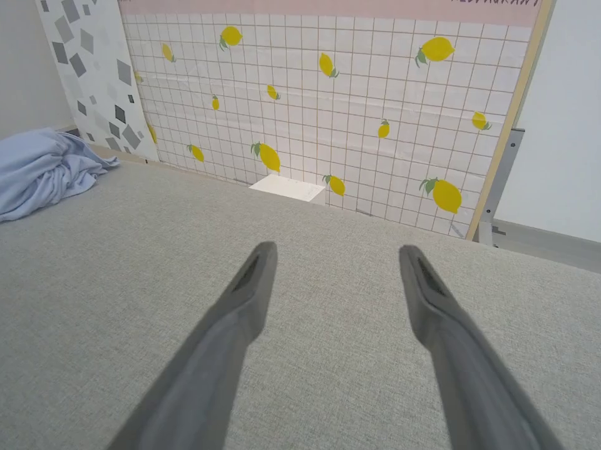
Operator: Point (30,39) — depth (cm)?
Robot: roughly 157 centimetres
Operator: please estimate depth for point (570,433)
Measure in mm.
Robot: roughly 191 millimetres
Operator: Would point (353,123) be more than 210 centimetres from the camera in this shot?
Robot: no
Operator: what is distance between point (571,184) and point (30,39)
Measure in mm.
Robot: roughly 2405 millimetres
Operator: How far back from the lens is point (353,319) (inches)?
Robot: roughly 11 inches
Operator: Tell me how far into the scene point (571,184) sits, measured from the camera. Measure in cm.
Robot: roughly 83 centimetres
